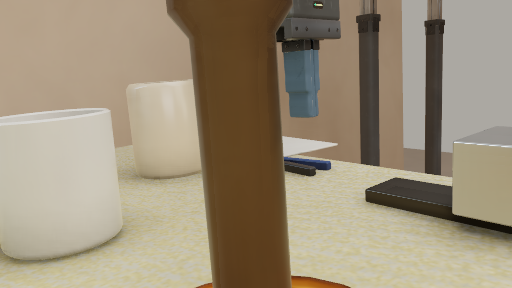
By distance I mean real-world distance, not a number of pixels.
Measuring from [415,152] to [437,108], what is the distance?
246.7 centimetres

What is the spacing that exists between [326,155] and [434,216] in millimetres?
1725

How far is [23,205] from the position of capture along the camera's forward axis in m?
0.284

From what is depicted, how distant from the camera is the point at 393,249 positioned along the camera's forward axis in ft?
0.892

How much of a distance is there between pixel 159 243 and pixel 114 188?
55 mm

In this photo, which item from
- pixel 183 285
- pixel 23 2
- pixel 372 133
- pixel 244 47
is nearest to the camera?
pixel 244 47

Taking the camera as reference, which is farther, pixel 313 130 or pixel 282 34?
pixel 313 130

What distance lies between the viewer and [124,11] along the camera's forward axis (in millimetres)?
1337

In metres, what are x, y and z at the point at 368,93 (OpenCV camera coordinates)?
(0.345, -0.155, 1.316)

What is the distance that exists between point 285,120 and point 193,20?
172.0cm

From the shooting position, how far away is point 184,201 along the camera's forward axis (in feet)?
1.331

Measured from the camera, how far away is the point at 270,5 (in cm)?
12.2

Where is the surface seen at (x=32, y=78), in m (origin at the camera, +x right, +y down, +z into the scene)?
(-0.618, -0.181, 1.185)

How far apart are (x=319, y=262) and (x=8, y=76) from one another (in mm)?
1157

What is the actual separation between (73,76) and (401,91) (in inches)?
70.06

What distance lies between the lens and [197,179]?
485 millimetres

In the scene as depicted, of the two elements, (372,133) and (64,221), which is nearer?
(64,221)

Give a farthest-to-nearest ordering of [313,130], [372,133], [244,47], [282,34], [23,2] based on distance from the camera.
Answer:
1. [313,130]
2. [372,133]
3. [23,2]
4. [282,34]
5. [244,47]

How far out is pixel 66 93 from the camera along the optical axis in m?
1.247

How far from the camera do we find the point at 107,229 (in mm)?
315

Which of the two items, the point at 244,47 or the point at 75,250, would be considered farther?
the point at 75,250

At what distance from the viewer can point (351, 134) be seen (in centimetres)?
214.5

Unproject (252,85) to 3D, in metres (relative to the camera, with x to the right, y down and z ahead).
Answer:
(-0.001, -0.017, 0.128)
